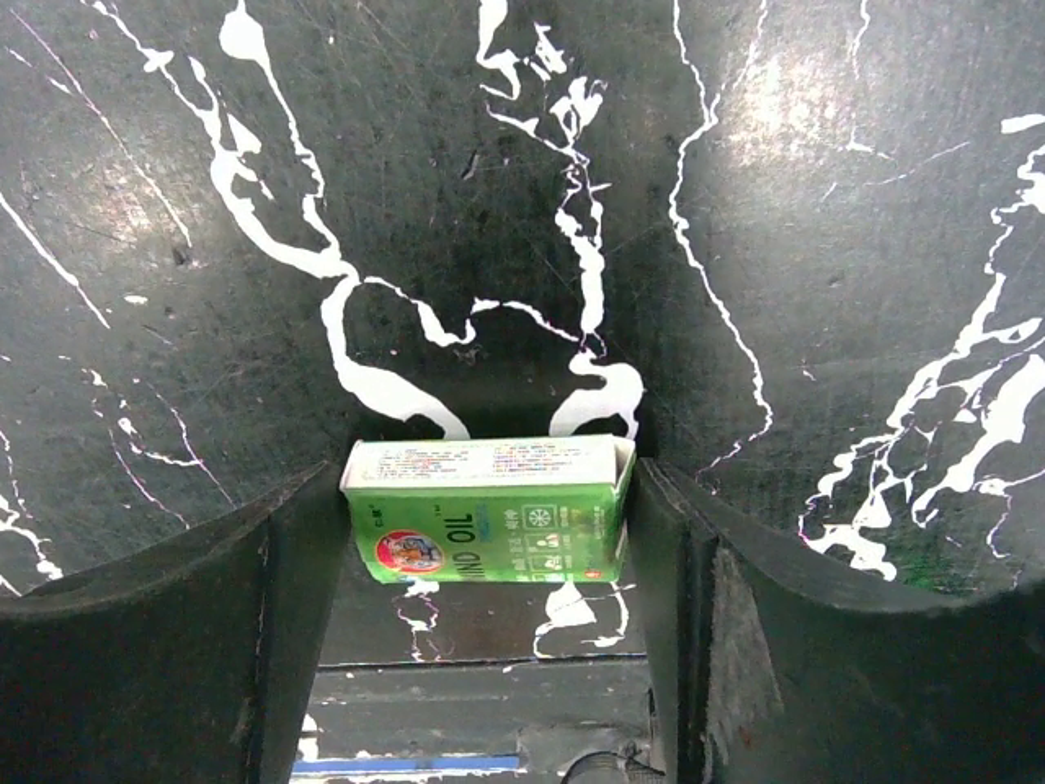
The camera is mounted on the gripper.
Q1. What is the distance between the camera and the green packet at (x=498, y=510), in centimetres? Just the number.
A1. 12.7

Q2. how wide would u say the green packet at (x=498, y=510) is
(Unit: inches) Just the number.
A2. 1.2

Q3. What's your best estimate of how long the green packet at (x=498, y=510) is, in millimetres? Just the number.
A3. 55

